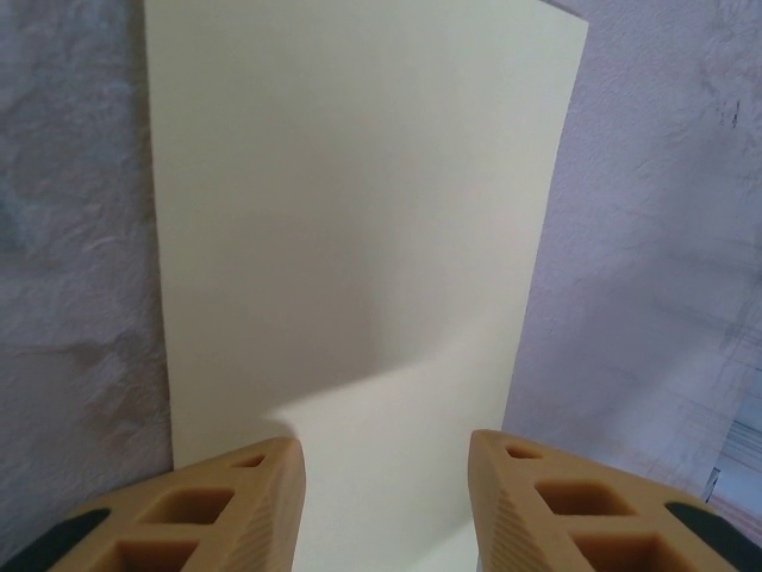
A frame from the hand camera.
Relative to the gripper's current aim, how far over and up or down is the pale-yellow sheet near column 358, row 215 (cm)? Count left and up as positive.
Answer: 0.4, 4.6
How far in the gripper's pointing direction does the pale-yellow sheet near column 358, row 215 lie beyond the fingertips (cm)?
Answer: 1.2
